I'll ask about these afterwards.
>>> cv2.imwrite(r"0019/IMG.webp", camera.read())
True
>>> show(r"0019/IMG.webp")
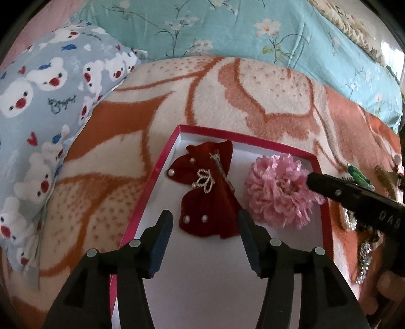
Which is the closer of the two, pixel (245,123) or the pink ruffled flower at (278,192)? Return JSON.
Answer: {"answer": "pink ruffled flower at (278,192)"}
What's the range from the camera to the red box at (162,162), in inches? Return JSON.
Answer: {"answer_in": 7.1}
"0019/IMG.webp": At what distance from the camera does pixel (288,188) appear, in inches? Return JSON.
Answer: {"answer_in": 6.0}
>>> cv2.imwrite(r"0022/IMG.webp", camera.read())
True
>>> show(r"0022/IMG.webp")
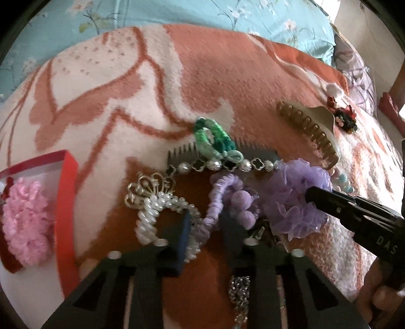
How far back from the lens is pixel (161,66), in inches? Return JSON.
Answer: {"answer_in": 8.4}
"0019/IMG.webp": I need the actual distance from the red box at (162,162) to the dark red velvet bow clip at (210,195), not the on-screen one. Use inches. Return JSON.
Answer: {"answer_in": 2.7}
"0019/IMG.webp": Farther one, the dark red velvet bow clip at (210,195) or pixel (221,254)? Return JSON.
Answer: {"answer": "dark red velvet bow clip at (210,195)"}
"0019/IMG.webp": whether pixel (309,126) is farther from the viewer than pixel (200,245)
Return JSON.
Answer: {"answer": true}
